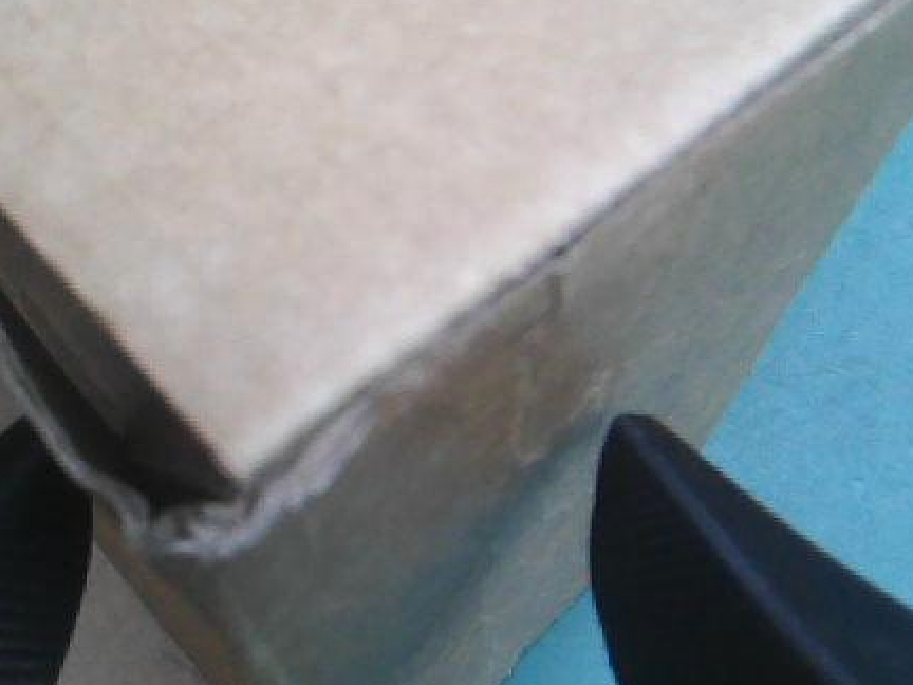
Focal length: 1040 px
You're looking through the wrist camera. How would you move to aim straight at the box at [360, 121]?
Right: 0.1 cm, up: 5.1 cm
